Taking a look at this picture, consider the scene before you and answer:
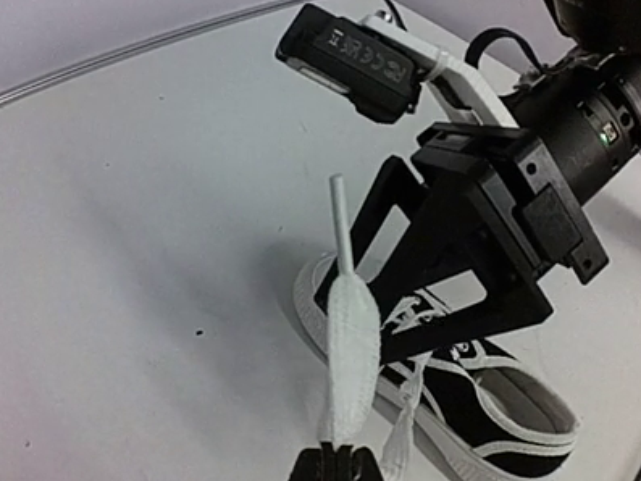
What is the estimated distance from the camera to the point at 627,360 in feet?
1.463

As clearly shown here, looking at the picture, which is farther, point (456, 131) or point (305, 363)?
point (305, 363)

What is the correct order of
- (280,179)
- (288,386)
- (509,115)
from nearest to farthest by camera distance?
(509,115)
(288,386)
(280,179)

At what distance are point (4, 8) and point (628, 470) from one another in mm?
775

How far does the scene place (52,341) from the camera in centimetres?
38.1

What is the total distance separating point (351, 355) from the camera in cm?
9.8

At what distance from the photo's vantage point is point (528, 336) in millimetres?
451

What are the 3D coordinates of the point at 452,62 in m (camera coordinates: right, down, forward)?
(0.051, -0.068, 0.199)

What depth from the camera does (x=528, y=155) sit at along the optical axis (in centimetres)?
17.4

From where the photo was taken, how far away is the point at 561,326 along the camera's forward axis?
0.463 meters

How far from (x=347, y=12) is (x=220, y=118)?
1.145 feet

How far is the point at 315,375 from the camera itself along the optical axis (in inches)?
15.87

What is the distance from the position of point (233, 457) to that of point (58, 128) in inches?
15.21

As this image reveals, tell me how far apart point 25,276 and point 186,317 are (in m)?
0.144

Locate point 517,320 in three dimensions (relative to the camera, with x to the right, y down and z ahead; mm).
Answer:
(73, 31, 196)

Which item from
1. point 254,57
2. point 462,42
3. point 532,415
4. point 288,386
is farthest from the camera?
point 462,42

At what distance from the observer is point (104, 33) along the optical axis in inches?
25.42

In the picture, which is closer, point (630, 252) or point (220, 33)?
point (630, 252)

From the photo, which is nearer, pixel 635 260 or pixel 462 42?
pixel 635 260

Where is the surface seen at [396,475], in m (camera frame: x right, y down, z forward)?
(0.050, 0.160, 0.349)

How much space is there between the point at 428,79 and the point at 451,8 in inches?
29.25

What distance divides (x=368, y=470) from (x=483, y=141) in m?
0.145

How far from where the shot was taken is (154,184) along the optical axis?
19.72 inches
